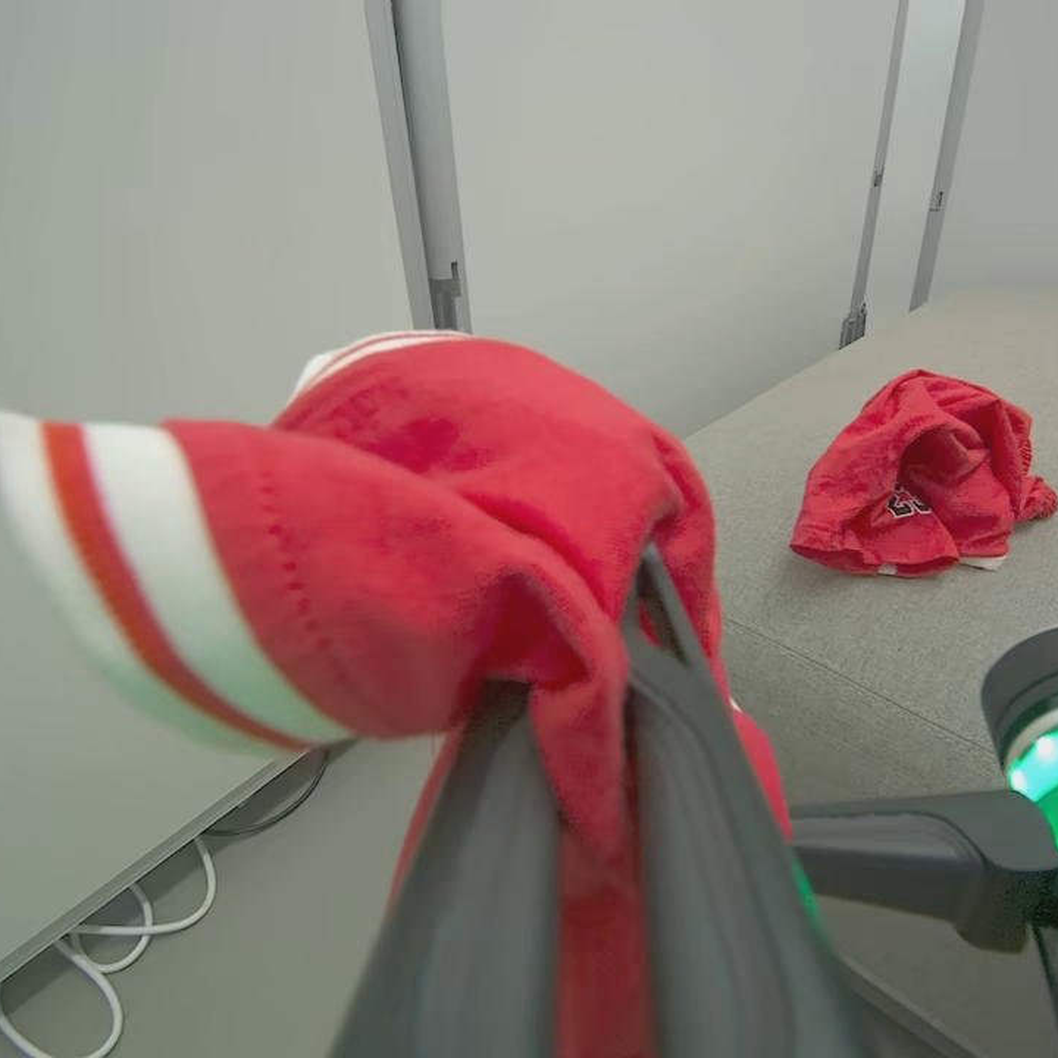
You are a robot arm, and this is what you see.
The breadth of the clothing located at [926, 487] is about 13.6 cm.
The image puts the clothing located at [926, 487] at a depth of 48.5 cm.
